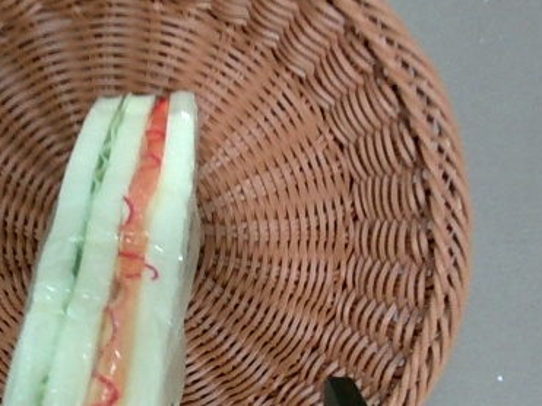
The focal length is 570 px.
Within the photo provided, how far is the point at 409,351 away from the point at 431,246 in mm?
46

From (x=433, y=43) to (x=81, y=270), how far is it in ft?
0.655

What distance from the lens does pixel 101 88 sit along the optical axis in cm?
25.4

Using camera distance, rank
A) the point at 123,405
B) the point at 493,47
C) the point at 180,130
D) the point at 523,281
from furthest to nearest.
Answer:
1. the point at 523,281
2. the point at 493,47
3. the point at 180,130
4. the point at 123,405

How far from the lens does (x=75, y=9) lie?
9.83 inches

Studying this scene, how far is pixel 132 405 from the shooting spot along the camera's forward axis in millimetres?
169

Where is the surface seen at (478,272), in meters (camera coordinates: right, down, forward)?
(0.106, 0.036, 0.306)

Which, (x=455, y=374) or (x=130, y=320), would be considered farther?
(x=455, y=374)

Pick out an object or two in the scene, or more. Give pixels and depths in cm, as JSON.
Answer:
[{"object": "sandwich", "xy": [110, 300], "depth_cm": 18.3}, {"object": "basket", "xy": [317, 138], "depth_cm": 27.1}]

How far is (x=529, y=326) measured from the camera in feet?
1.033

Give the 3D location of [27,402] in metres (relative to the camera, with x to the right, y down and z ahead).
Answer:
(-0.073, 0.060, 0.162)

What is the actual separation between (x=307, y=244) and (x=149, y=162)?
0.316ft

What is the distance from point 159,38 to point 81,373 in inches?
6.08

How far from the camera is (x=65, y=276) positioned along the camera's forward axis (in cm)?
18.7

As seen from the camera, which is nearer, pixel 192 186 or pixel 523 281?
pixel 192 186

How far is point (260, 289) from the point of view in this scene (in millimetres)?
277

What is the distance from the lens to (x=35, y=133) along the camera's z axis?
0.844 feet

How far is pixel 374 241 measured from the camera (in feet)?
0.889
